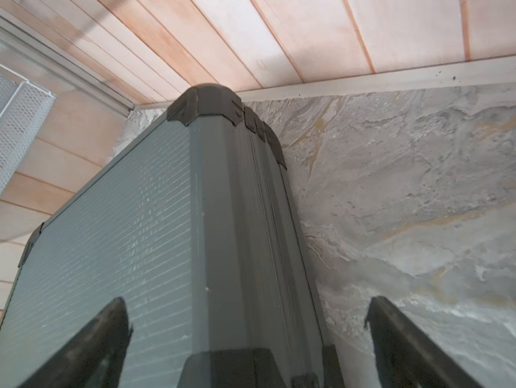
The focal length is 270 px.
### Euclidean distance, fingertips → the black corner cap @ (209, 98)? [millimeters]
~120 millimeters

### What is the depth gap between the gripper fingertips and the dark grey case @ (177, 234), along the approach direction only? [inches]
~1.7 inches

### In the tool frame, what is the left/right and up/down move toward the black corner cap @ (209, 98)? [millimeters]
29 millimeters to the left, 44 millimeters up

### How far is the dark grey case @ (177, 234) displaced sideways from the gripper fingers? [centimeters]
3.9 centimeters to the left

